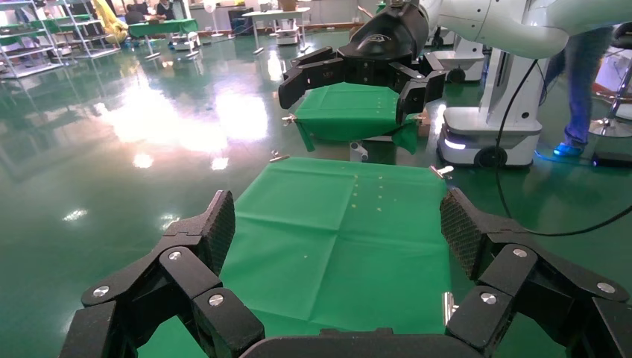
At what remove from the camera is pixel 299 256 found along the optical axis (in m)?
0.763

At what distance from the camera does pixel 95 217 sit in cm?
201.2

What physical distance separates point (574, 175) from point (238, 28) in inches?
259.50

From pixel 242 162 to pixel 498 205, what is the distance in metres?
1.818

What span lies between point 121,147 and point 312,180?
2.474 meters

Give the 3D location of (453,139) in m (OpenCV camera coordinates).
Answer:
(0.911, -0.293, 2.155)

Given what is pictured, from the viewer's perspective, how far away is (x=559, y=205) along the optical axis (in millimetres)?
1869

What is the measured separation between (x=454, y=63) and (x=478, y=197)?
2.660 m

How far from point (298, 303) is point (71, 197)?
2.257m

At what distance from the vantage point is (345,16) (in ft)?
22.177

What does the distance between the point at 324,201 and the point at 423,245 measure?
0.302 m

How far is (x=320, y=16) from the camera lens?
6.768 meters

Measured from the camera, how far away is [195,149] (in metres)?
2.767

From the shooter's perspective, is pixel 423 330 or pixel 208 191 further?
pixel 208 191

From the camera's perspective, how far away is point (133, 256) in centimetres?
174.1

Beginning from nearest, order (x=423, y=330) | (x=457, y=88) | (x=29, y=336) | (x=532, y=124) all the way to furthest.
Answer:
1. (x=423, y=330)
2. (x=29, y=336)
3. (x=532, y=124)
4. (x=457, y=88)

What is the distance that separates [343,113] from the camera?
149.3 cm

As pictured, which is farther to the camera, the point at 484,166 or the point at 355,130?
the point at 484,166

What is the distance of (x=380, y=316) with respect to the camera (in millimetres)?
630

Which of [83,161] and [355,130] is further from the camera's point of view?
[83,161]

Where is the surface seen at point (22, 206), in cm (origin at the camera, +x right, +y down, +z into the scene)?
(-193.6, 15.3, 211.5)

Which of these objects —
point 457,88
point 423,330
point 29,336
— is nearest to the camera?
point 423,330

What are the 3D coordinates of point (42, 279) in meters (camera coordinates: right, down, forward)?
(-1.366, 0.480, 1.602)
